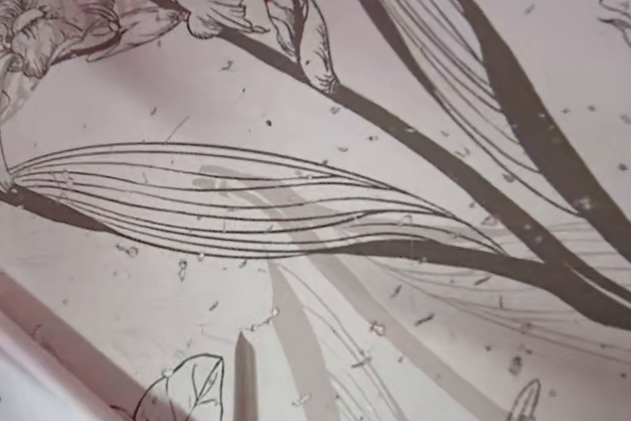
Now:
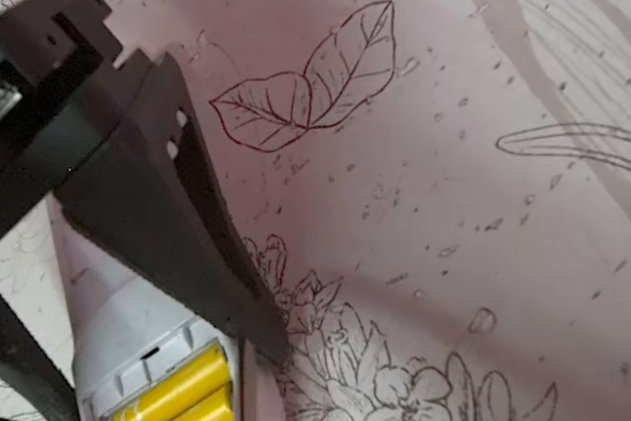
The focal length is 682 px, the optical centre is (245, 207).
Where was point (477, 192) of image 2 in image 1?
out of view
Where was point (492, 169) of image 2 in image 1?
out of view
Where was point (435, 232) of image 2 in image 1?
out of view
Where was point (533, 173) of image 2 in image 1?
out of view
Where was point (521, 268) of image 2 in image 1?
out of view
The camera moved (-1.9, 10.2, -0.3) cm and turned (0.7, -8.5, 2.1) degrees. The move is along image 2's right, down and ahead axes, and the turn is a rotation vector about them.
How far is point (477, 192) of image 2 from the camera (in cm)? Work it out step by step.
In image 1: out of view, so can't triangulate
Depth ≈ 17.2 cm
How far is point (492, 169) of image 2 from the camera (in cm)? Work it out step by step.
In image 1: out of view, so can't triangulate
Depth ≈ 17.2 cm
